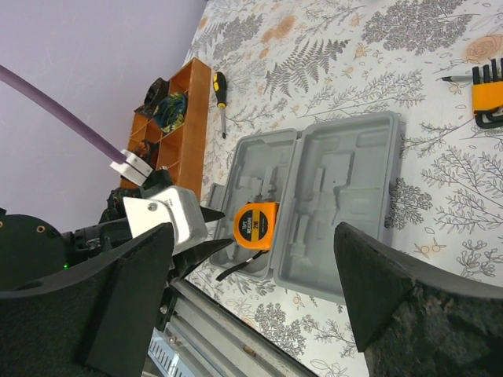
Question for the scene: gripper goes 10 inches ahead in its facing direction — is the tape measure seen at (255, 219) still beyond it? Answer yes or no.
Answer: No.
